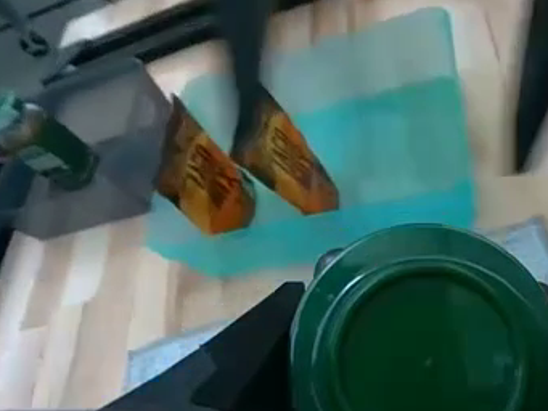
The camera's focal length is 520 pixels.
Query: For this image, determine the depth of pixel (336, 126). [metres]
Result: 0.485m
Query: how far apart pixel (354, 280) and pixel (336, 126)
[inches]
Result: 16.3in
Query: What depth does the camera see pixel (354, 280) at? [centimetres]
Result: 8.2cm
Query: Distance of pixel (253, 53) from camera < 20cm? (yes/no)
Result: Yes
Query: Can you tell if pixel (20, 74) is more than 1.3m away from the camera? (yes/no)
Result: Yes
